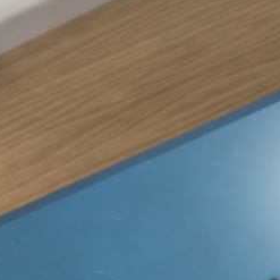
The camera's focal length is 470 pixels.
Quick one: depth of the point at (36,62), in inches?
Estimated at 41.7 inches.
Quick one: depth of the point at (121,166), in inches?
Estimated at 15.4 inches.
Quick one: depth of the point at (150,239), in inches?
Estimated at 15.6 inches.
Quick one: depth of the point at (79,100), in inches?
Estimated at 42.4 inches.
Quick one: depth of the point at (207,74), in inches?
Estimated at 41.3 inches.
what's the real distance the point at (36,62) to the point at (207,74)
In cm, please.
Close to 37.4 centimetres.
